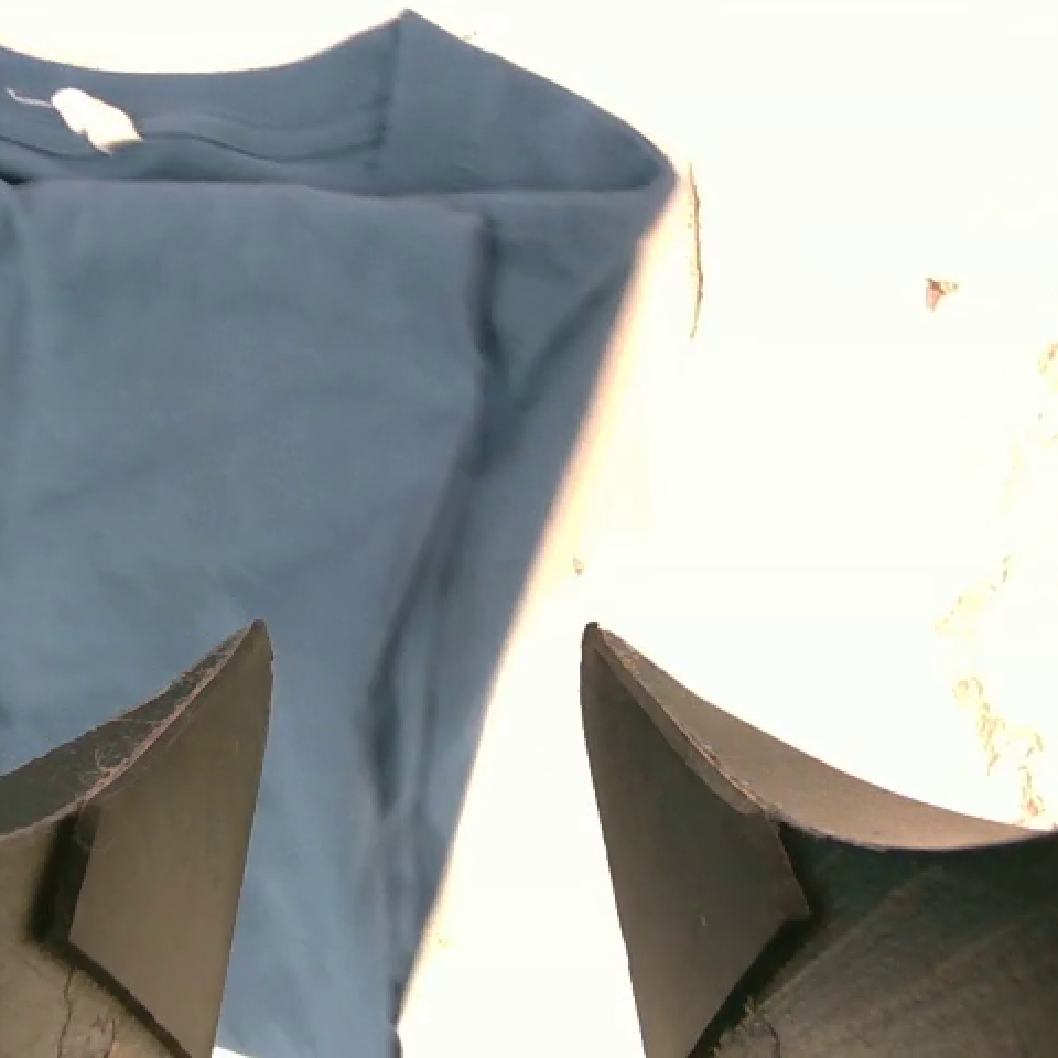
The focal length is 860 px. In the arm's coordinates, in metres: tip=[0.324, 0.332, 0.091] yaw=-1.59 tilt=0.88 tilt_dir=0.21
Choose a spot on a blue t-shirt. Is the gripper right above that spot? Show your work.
Blue t-shirt: at (82, 408)
Spot straight below the gripper: (500, 608)
Offset right in the picture ≈ -0.112 m
Offset up in the picture ≈ 0.053 m
Picture right, in the arm's axes = (cos(yaw), sin(yaw)) = (cos(-1.59), sin(-1.59)) = (-0.019, -1.000)
Picture up, in the arm's axes = (-sin(yaw), cos(yaw)) = (1.000, -0.019)
Move = offset right × picture right + offset up × picture up = -0.112 × (-0.019, -1.000) + 0.053 × (1.000, -0.019) = (0.055, 0.111) m
Target = tip + move = (0.324, 0.332) + (0.055, 0.111) = (0.379, 0.443) m
Distance to move = √(0.055² + 0.111²) = 0.124 m
Lined up (within 0.02 m)? 0.124 ≥ 0.02, so no
